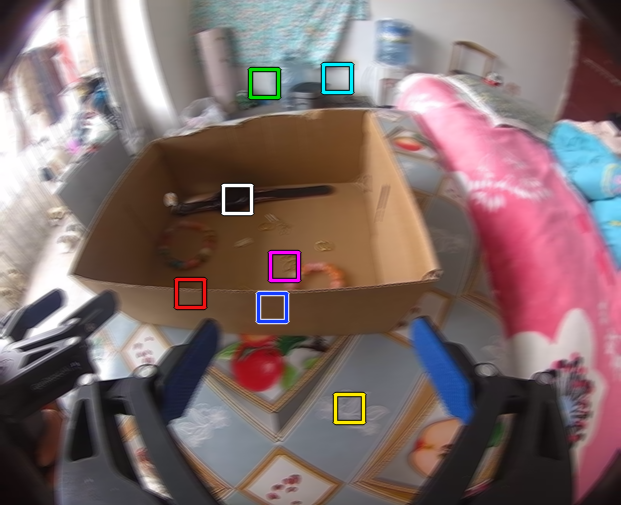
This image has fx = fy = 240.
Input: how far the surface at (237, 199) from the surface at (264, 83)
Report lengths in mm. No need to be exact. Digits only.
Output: 1848
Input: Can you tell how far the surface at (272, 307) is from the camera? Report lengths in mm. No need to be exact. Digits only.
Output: 139
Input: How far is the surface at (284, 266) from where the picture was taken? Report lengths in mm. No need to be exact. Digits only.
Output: 250
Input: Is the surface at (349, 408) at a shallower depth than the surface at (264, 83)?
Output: yep
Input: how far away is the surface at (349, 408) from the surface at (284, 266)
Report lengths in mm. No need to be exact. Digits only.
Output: 155
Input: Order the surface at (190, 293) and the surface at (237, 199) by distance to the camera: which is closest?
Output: surface at (190, 293)
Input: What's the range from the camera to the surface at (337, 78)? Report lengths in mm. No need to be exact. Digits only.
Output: 1521
